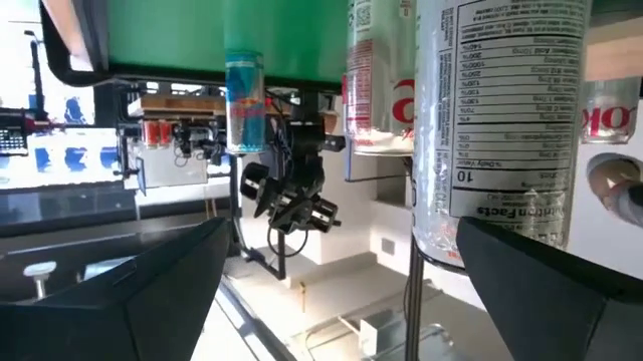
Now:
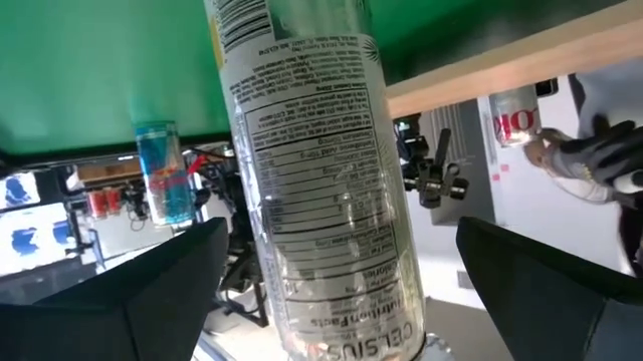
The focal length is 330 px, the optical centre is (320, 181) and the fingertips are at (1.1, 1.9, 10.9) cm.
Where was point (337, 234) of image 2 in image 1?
[528, 131]
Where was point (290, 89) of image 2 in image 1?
out of view
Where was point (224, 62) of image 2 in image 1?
out of view
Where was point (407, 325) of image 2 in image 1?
[561, 233]
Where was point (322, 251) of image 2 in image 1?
[509, 144]
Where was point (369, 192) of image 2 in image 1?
[565, 98]
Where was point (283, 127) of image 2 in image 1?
[502, 21]
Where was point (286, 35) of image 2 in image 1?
out of view
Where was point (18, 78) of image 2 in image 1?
out of view
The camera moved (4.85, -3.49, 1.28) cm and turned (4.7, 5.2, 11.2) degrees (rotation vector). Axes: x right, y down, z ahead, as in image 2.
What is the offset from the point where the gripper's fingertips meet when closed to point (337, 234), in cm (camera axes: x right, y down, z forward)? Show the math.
Same point in image 1: (528, 131)
Lens distortion: small
Without the rotation = (528, 131) rotated by (-4.7, -5.2, -11.2) degrees = (476, 126)
Disparity in x = 476 − 337 = 139 px
Pixels from centre = 476 − 320 = 156 px
Depth = (focal length × move right − pixels from centre × move ahead) / disparity = (330 × 4.85 − 156 × 1.28) / 139 = (1600.5 − 199.68) / 139 = 1400.82 / 139 = 10.1 cm
Right of the camera = (x − centre x) × depth / focal length = (337 − 320) × 10.1 / 330 = 0.5 cm
Down from the camera = (y − centre y) × depth / focal length = (234 − 181) × 10.1 / 330 = 1.6 cm
From the fingertips = (right, down, depth) − fingertips = (0.5, 1.6, 10.1) − (1.1, 1.9, 10.9) = (-0.6, -0.3, -0.8) cm
Would the fingertips close on that exact spot? yes
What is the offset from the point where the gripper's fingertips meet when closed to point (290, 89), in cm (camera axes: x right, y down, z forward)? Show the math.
Same point in image 1: out of view, so can't triangulate
Depth ≈ 9.7 cm
Right of the camera = (x − centre x) × depth / focal length = (290 − 320) × 9.7 / 330 = -0.9 cm
Down from the camera = (y − centre y) × depth / focal length = (89 − 181) × 9.7 / 330 = -2.7 cm
From the fingertips = (right, down, depth) − fingertips = (-0.9, -2.7, 9.7) − (1.1, 1.9, 10.9) = (-2.0, -4.6, -1.2) cm
Would the fingertips close on that exact spot? no
